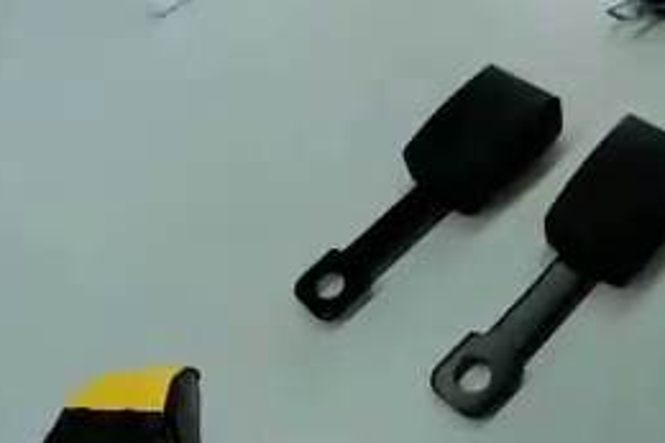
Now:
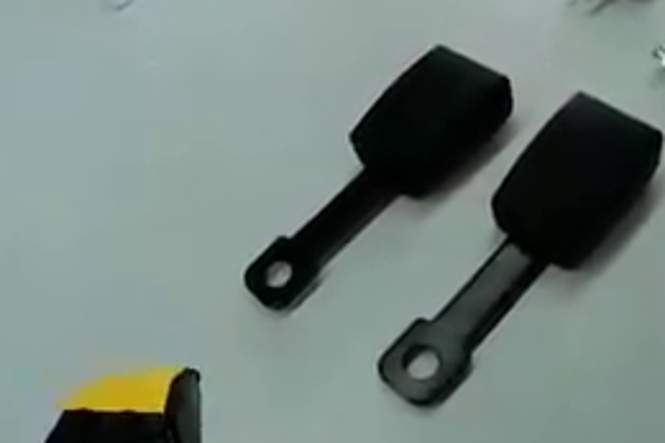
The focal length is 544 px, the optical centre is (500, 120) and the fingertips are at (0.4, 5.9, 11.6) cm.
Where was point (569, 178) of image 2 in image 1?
[620, 198]
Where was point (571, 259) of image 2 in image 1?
[621, 277]
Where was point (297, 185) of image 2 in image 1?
[344, 198]
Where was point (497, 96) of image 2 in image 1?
[547, 115]
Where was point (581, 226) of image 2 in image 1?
[631, 245]
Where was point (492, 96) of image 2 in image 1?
[542, 115]
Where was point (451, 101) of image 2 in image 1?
[503, 120]
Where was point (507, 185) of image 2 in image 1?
[560, 204]
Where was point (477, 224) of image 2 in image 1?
[528, 241]
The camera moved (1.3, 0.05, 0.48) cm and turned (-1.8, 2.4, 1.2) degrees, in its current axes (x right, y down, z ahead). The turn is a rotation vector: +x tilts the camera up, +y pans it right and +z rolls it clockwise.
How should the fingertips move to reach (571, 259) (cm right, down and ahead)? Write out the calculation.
Match in image 1: (621, 277)
Lens distortion: too large to triangulate
Depth by eye ≈ 21.4 cm
Right of the camera ≈ 2.9 cm
Down from the camera ≈ 5.6 cm
Offset = (right, down, depth) − fingertips = (2.9, 5.6, 21.4) − (0.4, 5.9, 11.6) = (2.5, -0.3, 9.8) cm
Between the fingers? no
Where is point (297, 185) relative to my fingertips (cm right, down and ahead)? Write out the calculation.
Match in image 1: (344, 198)
Lens distortion: too large to triangulate
Depth by eye ≈ 25.1 cm
Right of the camera ≈ -9.9 cm
Down from the camera ≈ 3.1 cm
Offset = (right, down, depth) − fingertips = (-9.9, 3.1, 25.1) − (0.4, 5.9, 11.6) = (-10.3, -2.8, 13.5) cm
Between the fingers? no
